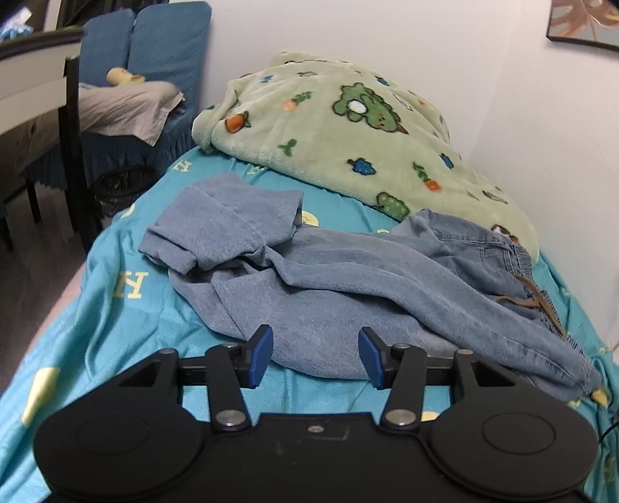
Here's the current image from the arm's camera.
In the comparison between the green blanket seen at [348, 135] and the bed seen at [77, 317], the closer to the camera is the bed.
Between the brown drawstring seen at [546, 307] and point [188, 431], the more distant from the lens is the brown drawstring seen at [546, 307].
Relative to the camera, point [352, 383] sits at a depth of 24.5 centimetres.
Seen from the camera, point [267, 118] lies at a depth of 55.2 centimetres.
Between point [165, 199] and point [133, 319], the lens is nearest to point [133, 319].
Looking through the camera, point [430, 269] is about 32.3 centimetres away.
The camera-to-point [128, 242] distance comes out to 31.7 centimetres.
